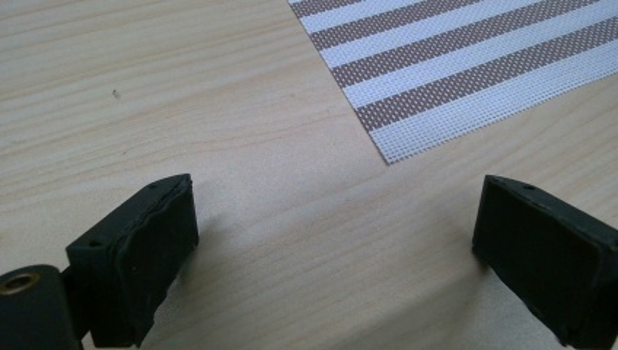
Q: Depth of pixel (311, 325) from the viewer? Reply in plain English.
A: Pixel (311, 325) sits 8.9 cm from the camera.
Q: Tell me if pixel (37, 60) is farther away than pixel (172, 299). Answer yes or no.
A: yes
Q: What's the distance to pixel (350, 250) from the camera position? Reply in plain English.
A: From where the picture was taken, pixel (350, 250) is about 9.8 cm away.
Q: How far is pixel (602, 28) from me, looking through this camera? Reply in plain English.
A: Pixel (602, 28) is at a depth of 14.4 cm.
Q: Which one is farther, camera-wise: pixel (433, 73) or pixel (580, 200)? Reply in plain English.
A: Of pixel (433, 73) and pixel (580, 200), the more distant from the viewpoint is pixel (433, 73).
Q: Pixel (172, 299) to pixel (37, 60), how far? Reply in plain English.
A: Pixel (172, 299) and pixel (37, 60) are 12.3 cm apart.
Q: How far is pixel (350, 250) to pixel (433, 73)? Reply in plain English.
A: Going straight from pixel (350, 250) to pixel (433, 73) covers 8.3 cm.
